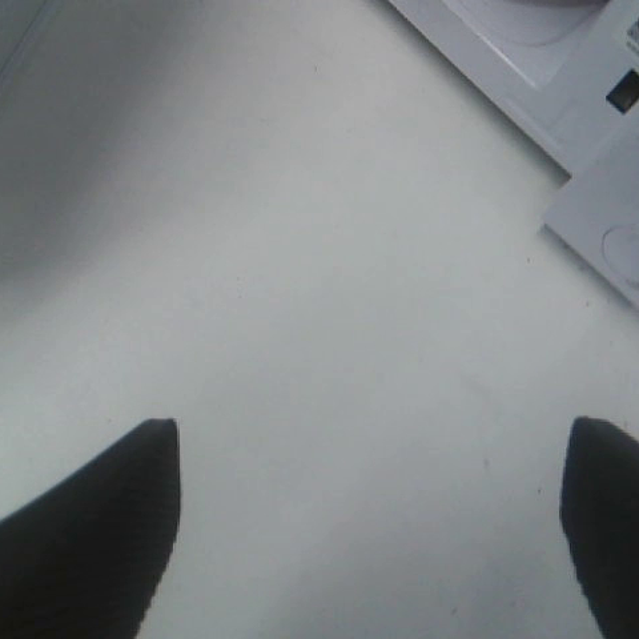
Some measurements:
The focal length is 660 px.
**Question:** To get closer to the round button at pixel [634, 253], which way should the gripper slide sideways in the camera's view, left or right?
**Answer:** right

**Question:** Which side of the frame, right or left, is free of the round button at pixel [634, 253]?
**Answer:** left

